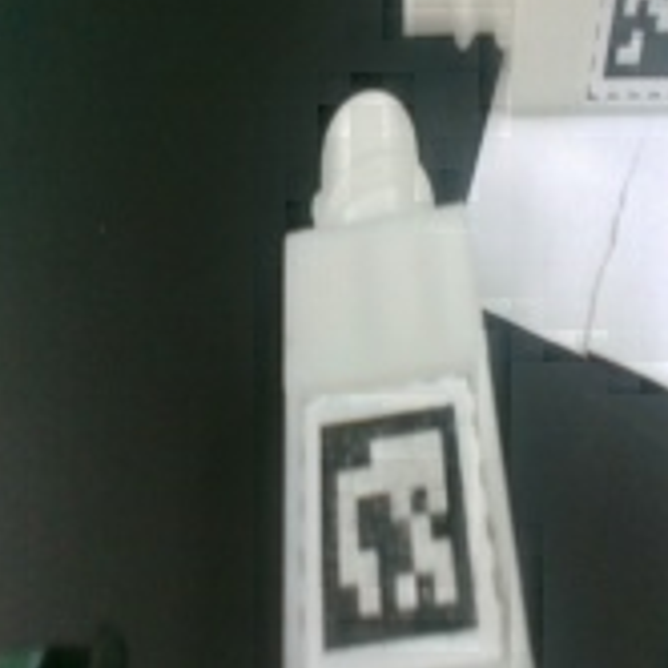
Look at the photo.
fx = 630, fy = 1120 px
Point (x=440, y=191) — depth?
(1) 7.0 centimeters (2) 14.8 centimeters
2

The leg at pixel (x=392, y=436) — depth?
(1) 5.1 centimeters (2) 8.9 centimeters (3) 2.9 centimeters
2

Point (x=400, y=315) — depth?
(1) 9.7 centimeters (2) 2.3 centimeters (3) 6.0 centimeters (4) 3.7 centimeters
1

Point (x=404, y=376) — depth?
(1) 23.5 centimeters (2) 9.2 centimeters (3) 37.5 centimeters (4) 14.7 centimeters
2

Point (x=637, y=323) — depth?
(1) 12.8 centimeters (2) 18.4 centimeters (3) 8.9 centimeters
1

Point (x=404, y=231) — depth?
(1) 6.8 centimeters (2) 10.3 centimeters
2

